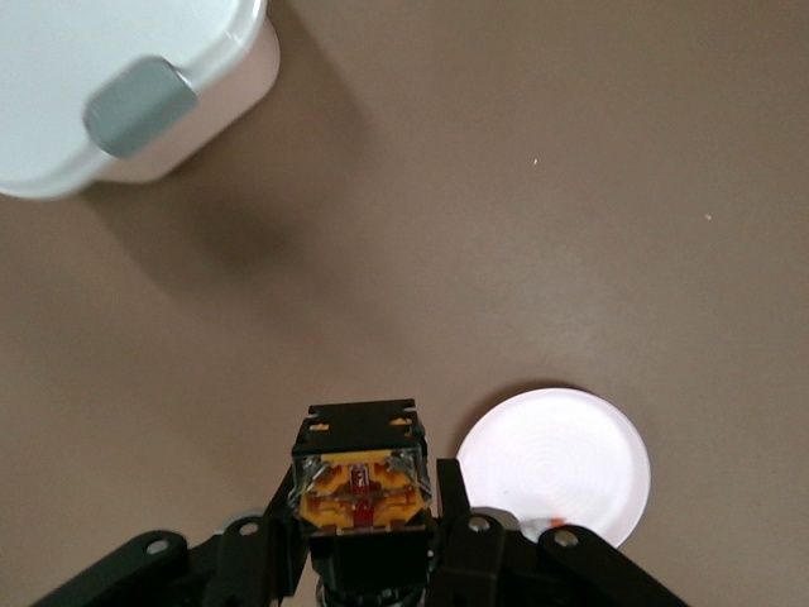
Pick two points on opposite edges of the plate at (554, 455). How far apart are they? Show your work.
Actual size ≈ 18.2 cm
Opposite edges: (457, 458), (649, 470)
Size in pixels = √((649 − 457)² + (470 − 458)²) = 192 px
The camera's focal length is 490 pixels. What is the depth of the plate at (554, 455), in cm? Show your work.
Depth = focal length × actual size / size in pixels = 490 × 18.2 / 192 = 46.4 cm
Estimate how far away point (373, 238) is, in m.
0.46
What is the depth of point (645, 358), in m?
0.46
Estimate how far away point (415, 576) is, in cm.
12.1
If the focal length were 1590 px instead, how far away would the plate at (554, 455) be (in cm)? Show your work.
Depth = focal length × actual size / size in pixels = 1590 × 18.2 / 192 = 150.7 cm
